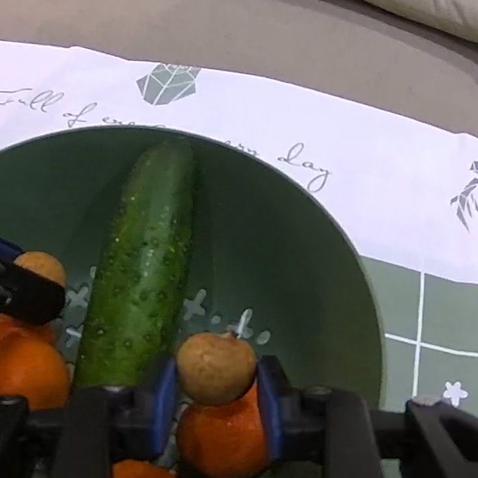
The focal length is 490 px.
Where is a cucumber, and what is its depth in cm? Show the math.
Location: (143, 267)
Opposite edges: (100, 258), (186, 276)
Size in the image = sqrt((186 - 100)**2 + (276 - 258)**2) = 88 px
True size ~ 3.5 cm
Depth = focal length * true size / size in the image = 490 * 3.5 / 88 = 19.5 cm
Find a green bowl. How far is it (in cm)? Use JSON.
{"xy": [269, 252], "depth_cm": 21.9}
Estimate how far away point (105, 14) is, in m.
0.457
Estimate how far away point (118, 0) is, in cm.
47.2
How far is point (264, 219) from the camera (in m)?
0.215
